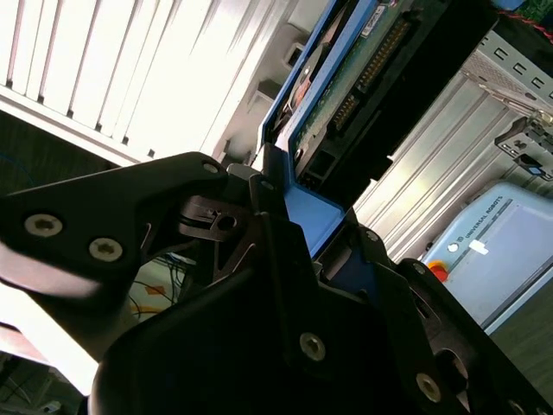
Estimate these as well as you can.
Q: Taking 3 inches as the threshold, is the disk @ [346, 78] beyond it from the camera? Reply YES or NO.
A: YES.
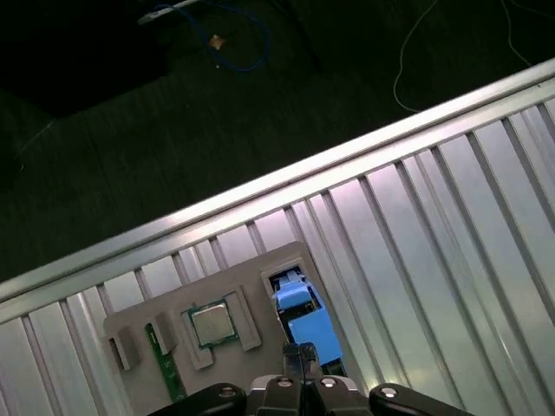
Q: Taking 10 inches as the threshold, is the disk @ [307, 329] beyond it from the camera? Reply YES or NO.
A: NO.
